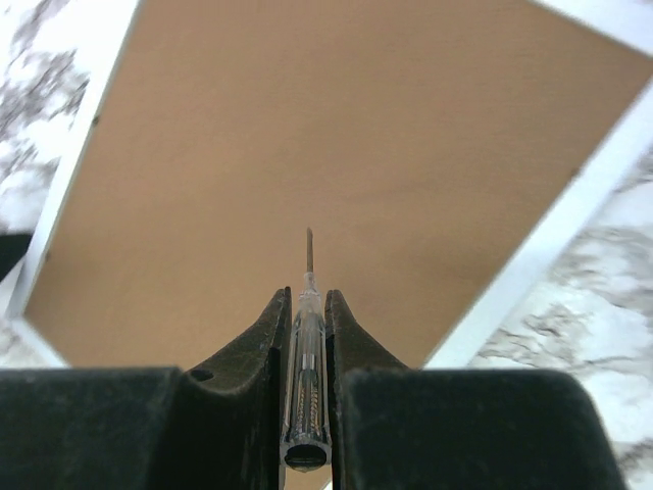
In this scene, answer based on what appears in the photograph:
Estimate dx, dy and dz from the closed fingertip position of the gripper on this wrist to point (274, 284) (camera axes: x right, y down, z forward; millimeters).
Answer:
(-32, 5, 126)

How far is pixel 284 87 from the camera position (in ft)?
0.846

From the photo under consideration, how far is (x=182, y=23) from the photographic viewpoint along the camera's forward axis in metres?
0.280

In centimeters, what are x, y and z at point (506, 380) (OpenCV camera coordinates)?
(1.5, 1.1, 3.3)

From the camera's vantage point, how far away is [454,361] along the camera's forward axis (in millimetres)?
245

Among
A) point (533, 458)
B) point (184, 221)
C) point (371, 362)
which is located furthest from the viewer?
point (184, 221)

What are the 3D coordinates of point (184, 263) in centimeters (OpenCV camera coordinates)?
(-11.0, 1.2, 30.2)

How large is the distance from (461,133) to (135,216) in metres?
0.249

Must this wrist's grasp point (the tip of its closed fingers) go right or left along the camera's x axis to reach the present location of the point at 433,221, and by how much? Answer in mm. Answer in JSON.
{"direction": "right", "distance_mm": 66}

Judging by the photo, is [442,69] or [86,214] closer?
[442,69]

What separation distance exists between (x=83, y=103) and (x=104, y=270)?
0.490 feet

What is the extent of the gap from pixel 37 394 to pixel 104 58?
37.2cm

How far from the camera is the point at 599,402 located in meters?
0.228

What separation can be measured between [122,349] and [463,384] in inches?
14.18

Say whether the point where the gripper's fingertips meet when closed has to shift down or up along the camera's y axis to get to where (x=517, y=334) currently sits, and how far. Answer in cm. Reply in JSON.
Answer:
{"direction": "down", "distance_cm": 3.3}

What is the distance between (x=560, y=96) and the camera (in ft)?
0.664

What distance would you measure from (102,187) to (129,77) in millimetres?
90

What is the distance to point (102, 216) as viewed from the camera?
32.7 cm

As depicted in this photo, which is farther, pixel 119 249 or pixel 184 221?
pixel 119 249

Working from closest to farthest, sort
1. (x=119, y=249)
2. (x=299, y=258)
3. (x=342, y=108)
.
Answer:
(x=342, y=108) → (x=299, y=258) → (x=119, y=249)

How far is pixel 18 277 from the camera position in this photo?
15.77 inches

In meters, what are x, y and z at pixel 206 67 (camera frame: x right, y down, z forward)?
(-0.086, -0.126, 0.277)

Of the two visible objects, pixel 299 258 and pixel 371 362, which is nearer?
pixel 371 362

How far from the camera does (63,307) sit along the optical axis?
0.355 m

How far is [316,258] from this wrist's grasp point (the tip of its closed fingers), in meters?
0.114

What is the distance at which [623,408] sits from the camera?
22.4cm

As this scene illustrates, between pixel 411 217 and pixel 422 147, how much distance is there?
4.1cm
